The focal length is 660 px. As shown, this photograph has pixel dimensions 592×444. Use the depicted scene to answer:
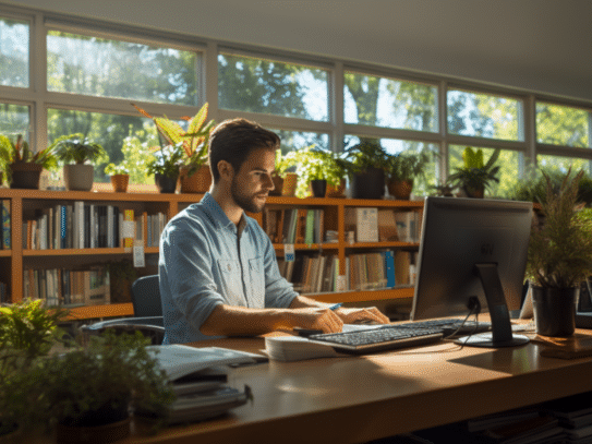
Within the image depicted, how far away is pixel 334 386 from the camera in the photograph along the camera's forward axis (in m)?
1.24

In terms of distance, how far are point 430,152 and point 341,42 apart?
1.20 m

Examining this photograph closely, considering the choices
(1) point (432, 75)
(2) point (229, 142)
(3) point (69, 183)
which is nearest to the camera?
(2) point (229, 142)

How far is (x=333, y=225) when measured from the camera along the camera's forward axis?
444 cm

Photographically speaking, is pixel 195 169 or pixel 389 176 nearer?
pixel 195 169

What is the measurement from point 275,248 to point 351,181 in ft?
2.58

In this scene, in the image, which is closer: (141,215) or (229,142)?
(229,142)

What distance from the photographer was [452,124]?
5.74 meters

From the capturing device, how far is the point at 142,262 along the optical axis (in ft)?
12.0

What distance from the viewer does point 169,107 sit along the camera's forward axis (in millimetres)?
4414

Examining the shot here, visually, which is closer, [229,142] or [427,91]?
[229,142]

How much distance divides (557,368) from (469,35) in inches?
172

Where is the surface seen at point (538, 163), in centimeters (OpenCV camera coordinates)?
(229, -56, 623)

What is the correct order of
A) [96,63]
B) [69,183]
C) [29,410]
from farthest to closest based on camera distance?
[96,63]
[69,183]
[29,410]

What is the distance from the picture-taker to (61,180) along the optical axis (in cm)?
389

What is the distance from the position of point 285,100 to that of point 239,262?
2812mm

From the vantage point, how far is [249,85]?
4790 mm

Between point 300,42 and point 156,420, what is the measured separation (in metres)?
4.18

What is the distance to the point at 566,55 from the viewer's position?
5.89 m

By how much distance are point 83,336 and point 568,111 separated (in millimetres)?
6415

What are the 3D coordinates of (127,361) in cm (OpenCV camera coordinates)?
(-24, 20, 94)

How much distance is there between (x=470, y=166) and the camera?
520cm

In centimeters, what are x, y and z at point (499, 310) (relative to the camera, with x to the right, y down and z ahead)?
(54, 24, 176)
